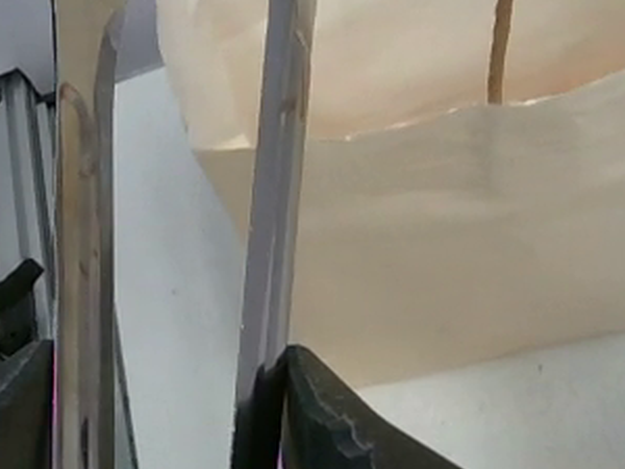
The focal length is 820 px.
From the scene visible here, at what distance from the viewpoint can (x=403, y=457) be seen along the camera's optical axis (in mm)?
94

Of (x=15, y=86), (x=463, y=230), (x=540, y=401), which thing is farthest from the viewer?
(x=15, y=86)

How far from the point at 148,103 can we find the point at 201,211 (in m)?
0.12

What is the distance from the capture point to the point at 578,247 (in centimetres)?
35.9

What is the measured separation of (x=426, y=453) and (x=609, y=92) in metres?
0.18

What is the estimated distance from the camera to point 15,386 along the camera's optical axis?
0.370 feet

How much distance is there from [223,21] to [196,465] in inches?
12.07

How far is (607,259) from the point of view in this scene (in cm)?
37.9

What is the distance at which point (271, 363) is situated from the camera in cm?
14.4

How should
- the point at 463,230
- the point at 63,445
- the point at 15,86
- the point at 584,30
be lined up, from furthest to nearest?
the point at 15,86 → the point at 584,30 → the point at 463,230 → the point at 63,445

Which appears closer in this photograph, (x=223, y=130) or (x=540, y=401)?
(x=223, y=130)

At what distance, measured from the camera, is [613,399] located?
503 mm

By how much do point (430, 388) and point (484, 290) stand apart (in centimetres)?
15.2

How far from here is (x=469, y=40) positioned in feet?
1.41

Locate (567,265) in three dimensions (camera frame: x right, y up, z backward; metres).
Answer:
(0.111, -0.014, -0.375)

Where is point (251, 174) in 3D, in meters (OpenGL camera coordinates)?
(-0.021, 0.020, -0.270)

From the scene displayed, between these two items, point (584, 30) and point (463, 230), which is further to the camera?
point (584, 30)

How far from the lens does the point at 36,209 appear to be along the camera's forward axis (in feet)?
2.15

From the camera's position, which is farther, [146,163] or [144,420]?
[146,163]

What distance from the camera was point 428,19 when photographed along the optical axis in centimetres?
40.9

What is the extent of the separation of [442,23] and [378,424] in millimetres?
338

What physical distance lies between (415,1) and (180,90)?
0.523 feet

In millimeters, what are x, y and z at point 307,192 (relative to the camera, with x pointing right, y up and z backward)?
(-3, 14, -280)
